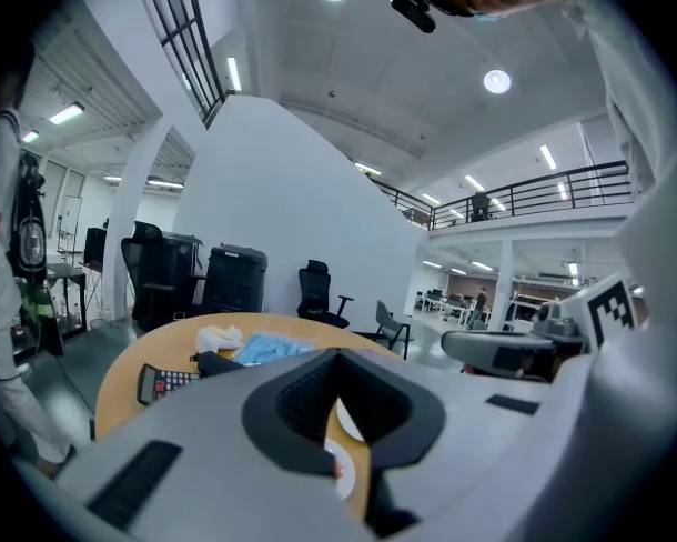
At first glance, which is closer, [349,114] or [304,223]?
[304,223]

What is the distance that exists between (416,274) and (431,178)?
9.349 feet

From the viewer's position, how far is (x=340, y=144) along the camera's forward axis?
3.938m

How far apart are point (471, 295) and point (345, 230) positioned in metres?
4.969

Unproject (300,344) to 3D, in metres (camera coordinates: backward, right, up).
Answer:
(-0.563, -0.136, -0.264)

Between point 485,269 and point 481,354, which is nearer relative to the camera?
point 481,354

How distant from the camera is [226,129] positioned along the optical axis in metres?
1.782

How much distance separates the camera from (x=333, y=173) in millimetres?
2413

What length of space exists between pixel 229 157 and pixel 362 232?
92.13 inches

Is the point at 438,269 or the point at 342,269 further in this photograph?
the point at 438,269

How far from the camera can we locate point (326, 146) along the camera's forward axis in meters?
2.350

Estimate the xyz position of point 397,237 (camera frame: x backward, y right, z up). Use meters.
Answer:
(-2.919, 1.085, 0.617)

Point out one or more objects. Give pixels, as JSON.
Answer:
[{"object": "shrimp plate", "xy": [343, 473]}]

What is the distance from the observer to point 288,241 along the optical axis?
2.234m

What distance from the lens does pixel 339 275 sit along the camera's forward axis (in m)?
2.532

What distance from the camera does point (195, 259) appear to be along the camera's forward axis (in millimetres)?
1560

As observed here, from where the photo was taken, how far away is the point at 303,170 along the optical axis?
88.35 inches

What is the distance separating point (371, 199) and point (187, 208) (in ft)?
9.270
